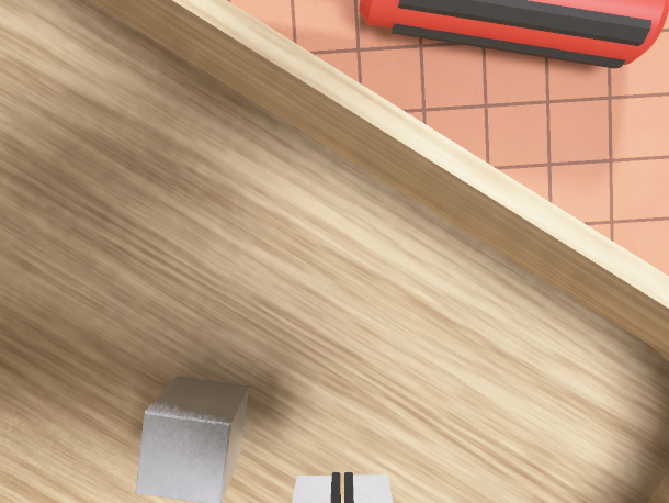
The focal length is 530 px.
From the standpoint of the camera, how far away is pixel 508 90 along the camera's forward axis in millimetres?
160

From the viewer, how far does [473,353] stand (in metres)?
0.16

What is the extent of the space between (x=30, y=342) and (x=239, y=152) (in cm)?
8.7

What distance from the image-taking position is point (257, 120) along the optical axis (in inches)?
6.21

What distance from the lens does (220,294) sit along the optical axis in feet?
0.53

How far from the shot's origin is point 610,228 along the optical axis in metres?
0.16

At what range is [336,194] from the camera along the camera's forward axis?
0.16m

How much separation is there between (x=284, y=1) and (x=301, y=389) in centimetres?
11.6

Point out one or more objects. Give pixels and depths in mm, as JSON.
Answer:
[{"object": "bin", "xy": [295, 284], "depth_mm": 162}, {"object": "block", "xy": [192, 440], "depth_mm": 136}]

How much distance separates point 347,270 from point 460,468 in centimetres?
7.2

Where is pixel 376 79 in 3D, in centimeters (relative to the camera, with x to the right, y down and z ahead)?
(1.3, -5.1, 16.0)

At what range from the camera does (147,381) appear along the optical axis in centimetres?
16.5

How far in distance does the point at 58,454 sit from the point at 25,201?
7.9 cm

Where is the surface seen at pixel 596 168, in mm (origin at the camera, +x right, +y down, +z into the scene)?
(79, -25, 162)

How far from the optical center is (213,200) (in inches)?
6.29
